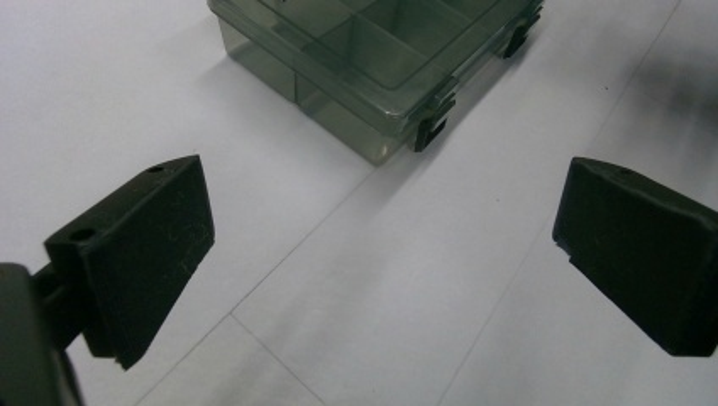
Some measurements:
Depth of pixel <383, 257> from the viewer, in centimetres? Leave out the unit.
18.4
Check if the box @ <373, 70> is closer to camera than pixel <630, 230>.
No.
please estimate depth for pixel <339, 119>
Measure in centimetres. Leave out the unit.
20.0
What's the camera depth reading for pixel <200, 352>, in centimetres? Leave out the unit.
15.3
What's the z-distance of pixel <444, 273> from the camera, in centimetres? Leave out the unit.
18.4
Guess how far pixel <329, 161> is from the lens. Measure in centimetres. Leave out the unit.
20.7
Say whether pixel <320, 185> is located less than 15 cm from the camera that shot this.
No.
